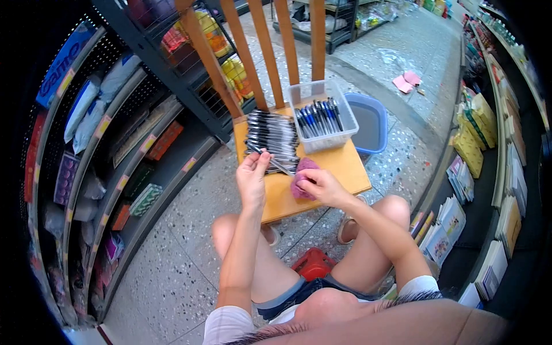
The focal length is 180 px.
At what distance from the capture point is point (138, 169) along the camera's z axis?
0.790m

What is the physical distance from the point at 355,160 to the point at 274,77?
34.5 centimetres

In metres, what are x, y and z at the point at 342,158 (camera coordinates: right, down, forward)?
(0.181, -0.052, 0.529)

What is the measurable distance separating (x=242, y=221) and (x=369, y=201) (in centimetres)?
70.9

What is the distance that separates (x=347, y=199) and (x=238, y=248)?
251 mm

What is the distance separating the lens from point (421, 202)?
0.779 m

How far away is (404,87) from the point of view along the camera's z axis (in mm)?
947

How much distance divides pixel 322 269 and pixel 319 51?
2.305 feet

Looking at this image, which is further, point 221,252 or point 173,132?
point 173,132

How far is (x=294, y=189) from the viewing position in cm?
39.3

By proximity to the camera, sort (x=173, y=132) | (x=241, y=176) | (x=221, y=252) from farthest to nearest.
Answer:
(x=173, y=132) > (x=221, y=252) > (x=241, y=176)

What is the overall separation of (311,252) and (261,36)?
82.8cm

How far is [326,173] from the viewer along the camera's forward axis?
1.163 feet

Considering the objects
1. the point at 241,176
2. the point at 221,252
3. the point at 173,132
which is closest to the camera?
the point at 241,176

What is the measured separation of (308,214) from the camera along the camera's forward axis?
0.863 metres

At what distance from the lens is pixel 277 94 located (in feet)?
1.679

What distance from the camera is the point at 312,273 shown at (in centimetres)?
56.0

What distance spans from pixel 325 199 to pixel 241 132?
356 mm

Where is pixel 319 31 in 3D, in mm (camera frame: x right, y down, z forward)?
(95, -387, 352)

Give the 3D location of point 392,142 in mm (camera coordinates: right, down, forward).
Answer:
(643, -195, 899)

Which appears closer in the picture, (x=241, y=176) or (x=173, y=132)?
(x=241, y=176)

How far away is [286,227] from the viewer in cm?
85.1

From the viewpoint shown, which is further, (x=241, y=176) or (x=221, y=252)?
(x=221, y=252)
